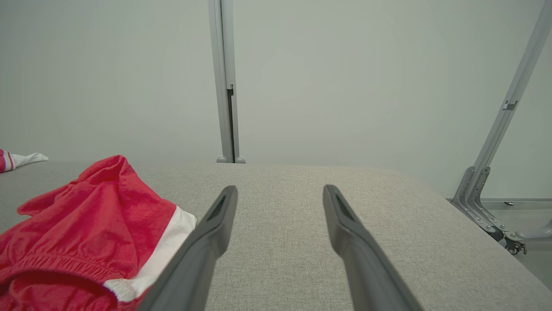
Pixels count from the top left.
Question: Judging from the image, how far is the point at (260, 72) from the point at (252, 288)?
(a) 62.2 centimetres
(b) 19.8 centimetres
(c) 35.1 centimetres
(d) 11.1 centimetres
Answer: (a) 62.2 centimetres

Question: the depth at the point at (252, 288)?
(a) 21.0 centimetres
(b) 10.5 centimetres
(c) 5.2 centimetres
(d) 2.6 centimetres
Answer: (a) 21.0 centimetres

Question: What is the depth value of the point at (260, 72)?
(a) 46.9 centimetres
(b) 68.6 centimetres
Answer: (b) 68.6 centimetres

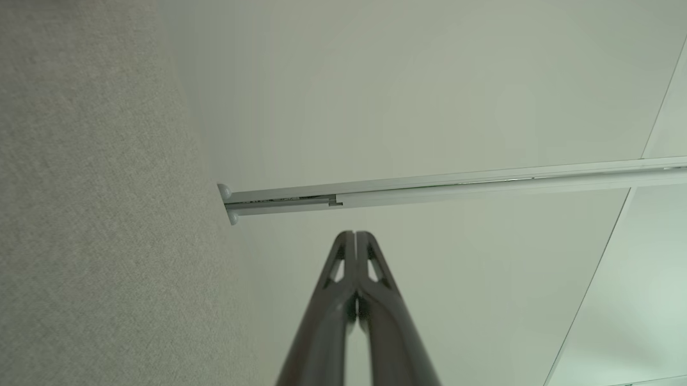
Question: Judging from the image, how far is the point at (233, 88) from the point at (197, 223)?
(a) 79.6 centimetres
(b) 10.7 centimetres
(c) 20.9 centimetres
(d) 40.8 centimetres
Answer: (d) 40.8 centimetres

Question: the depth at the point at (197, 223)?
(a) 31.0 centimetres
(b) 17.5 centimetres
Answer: (a) 31.0 centimetres

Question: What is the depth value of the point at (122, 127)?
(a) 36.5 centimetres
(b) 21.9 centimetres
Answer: (b) 21.9 centimetres

